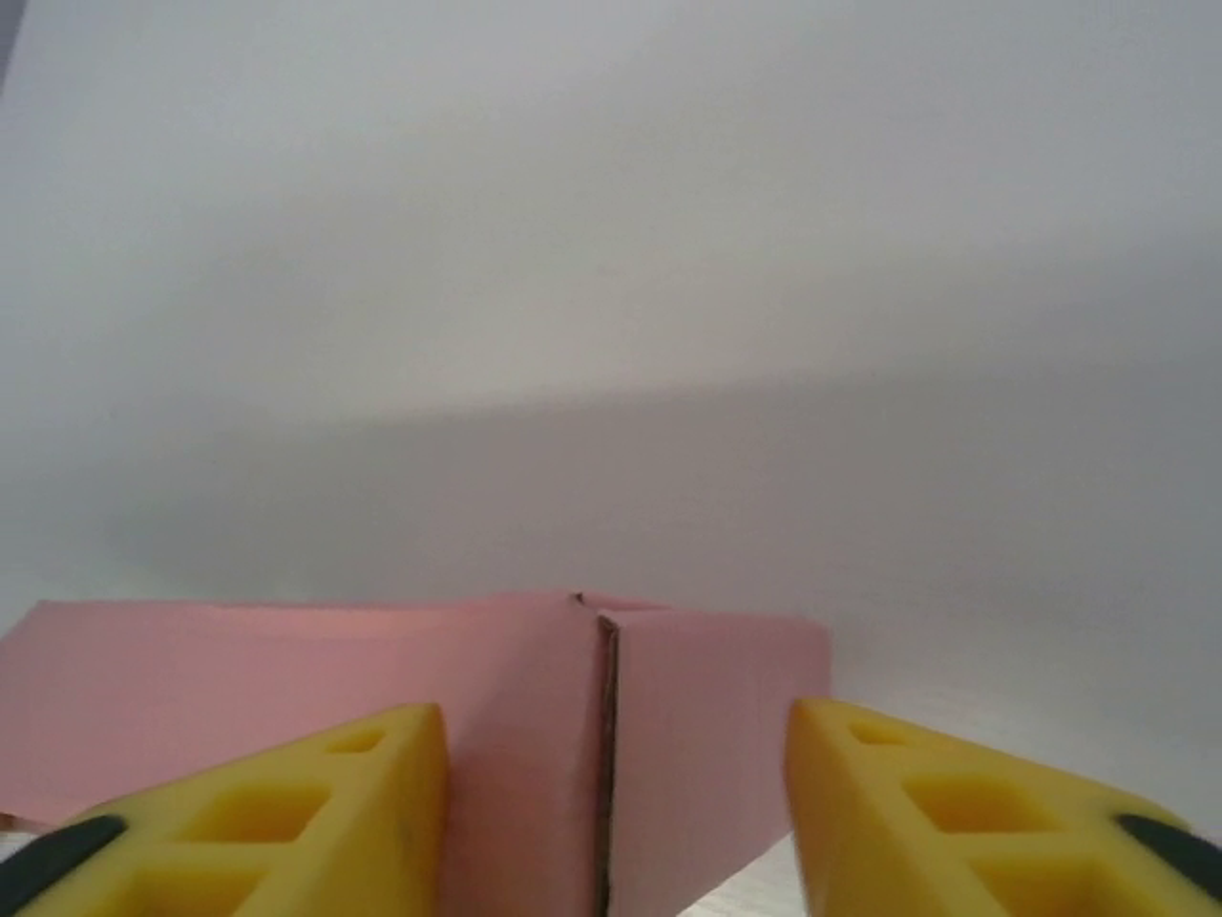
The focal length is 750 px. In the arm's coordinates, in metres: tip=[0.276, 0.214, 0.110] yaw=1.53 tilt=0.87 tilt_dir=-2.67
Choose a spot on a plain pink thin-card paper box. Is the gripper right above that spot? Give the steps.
Plain pink thin-card paper box: at (617, 726)
Going straight down, the gripper lands at: (623, 740)
Error right in the image ≈ 0.003 m
Error up in the image ≈ 0.002 m
Image right, in the arm's axes = (cos(yaw), sin(yaw)) = (cos(1.53), sin(1.53)) = (0.041, 0.999)
Image up, in the arm's axes = (-sin(yaw), cos(yaw)) = (-0.999, 0.041)
Move = error right × image right + error up × image up = 0.003 × (0.041, 0.999) + 0.002 × (-0.999, 0.041) = (-0.002, 0.003) m
Target = tip + move = (0.276, 0.214) + (-0.002, 0.003) = (0.274, 0.217) m
Distance to move = √((-0.002)² + 0.003²) = 0.004 m
Lined up (within 0.02 m)? 0.004 < 0.02, so yes
